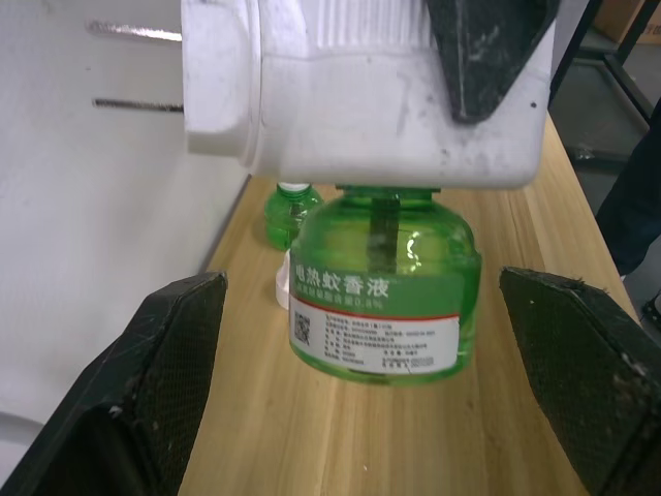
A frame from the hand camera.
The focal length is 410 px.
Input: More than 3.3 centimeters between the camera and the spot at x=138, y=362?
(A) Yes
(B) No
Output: (A) Yes
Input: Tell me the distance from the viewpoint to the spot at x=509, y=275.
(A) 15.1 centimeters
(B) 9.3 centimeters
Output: (B) 9.3 centimeters
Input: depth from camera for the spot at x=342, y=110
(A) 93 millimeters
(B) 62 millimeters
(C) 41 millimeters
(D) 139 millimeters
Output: (B) 62 millimeters
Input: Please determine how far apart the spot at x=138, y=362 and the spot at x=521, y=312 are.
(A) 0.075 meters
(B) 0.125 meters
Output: (A) 0.075 meters
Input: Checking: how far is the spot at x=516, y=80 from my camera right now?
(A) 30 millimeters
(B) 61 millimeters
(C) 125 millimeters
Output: (B) 61 millimeters
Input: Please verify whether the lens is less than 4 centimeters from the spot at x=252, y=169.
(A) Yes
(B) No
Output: (B) No
